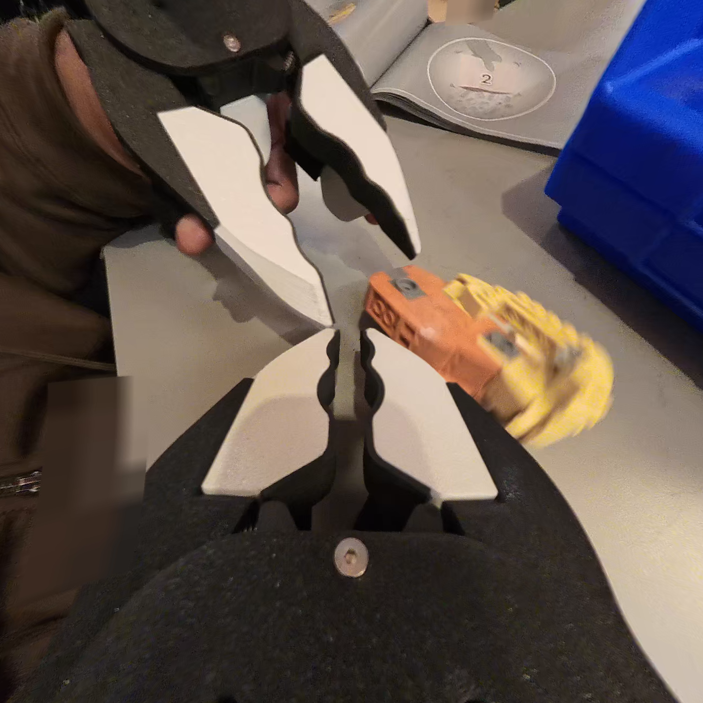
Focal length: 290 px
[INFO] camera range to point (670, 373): 153 mm.
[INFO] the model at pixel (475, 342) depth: 126 mm.
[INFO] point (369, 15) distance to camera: 262 mm.
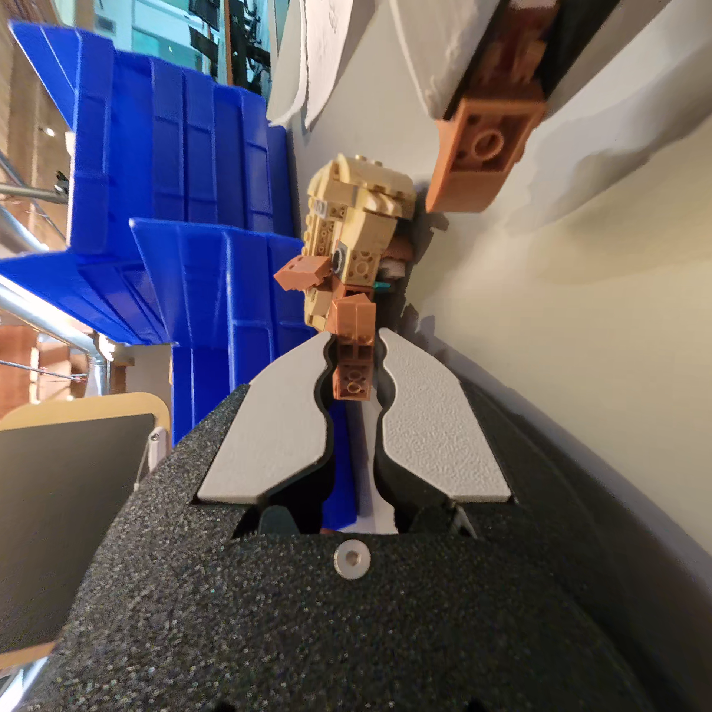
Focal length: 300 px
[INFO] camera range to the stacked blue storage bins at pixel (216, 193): 273 mm.
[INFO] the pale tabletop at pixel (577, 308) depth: 82 mm.
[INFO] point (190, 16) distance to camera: 4653 mm.
